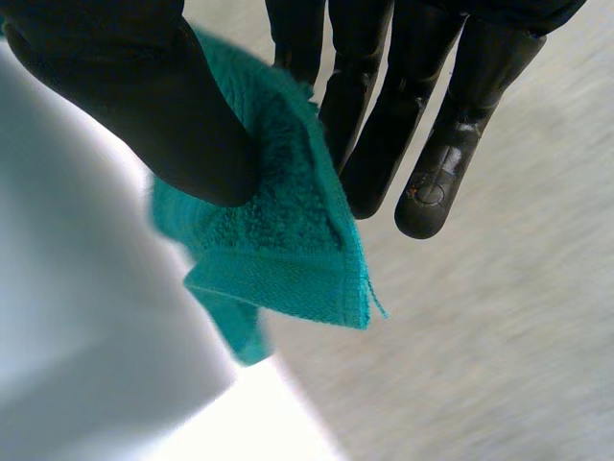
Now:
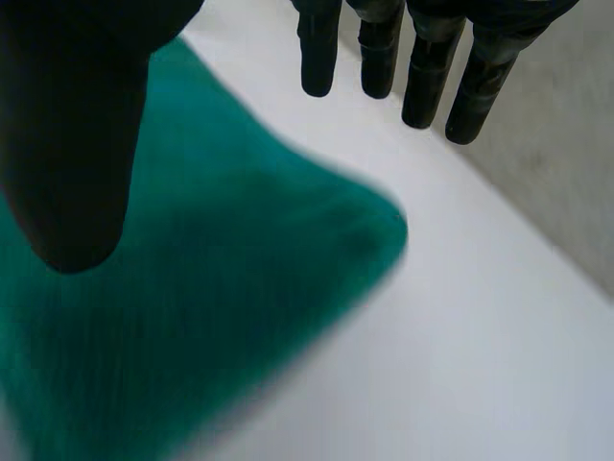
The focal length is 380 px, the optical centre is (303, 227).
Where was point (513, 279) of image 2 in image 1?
[277, 348]
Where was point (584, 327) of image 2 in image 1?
[338, 386]
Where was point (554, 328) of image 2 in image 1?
[308, 391]
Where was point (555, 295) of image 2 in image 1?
[317, 358]
